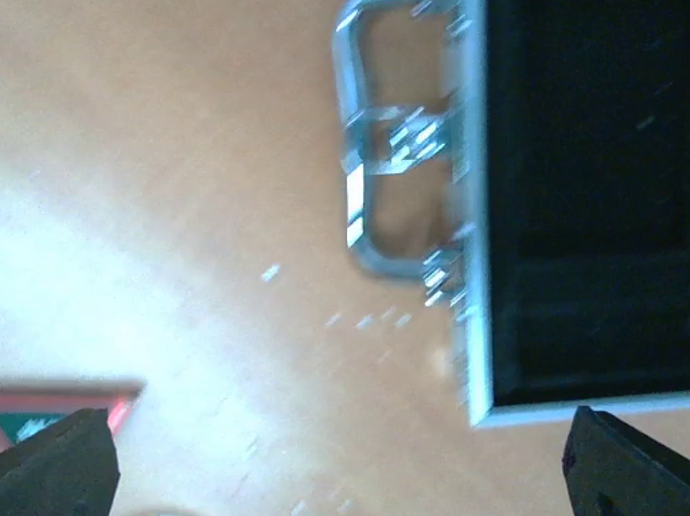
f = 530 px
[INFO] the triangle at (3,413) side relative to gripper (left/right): left
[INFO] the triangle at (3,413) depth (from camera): 20.5cm
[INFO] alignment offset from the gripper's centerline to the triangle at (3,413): left 13.4cm / down 7.5cm
